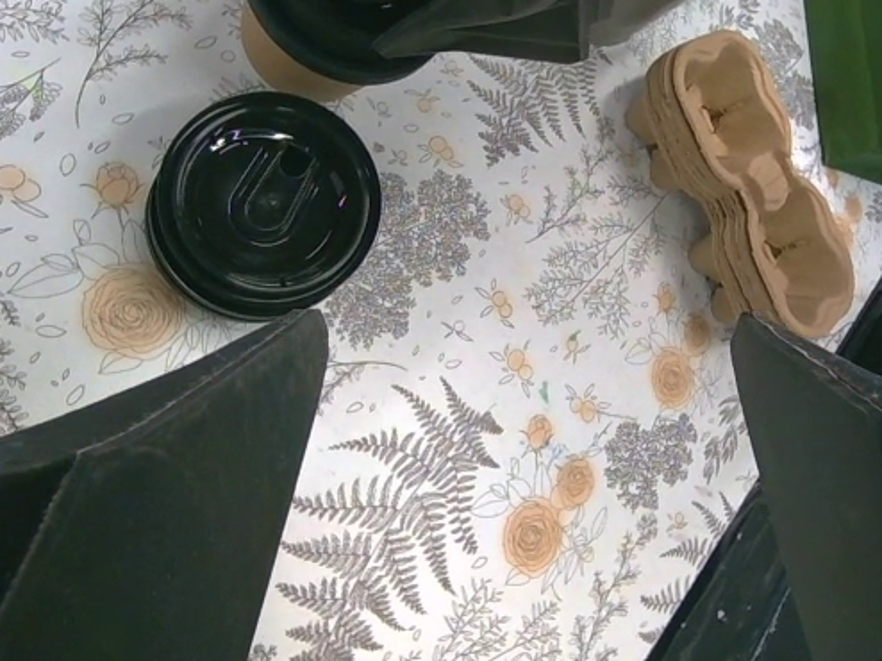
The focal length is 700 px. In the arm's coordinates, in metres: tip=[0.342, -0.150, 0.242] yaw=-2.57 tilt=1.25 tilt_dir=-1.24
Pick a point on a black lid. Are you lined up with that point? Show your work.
Black lid: pixel (261, 211)
Going straight down, the gripper lands at: (257, 393)
Offset right in the picture ≈ -0.019 m
Offset up in the picture ≈ 0.073 m
Picture right, in the arm's axes = (cos(yaw), sin(yaw)) = (cos(-2.57), sin(-2.57)) = (-0.841, -0.541)
Picture up, in the arm's axes = (-sin(yaw), cos(yaw)) = (0.541, -0.841)
Move = offset right · picture right + offset up · picture up = -0.019 · (-0.841, -0.541) + 0.073 · (0.541, -0.841) = (0.055, -0.051) m
New position = tip + move = (0.342, -0.150) + (0.055, -0.051) = (0.397, -0.201) m
Length of the move = √(0.055² + (-0.051)²) = 0.075 m
Lined up (within 0.02 m)? 0.075 ≥ 0.02, so no
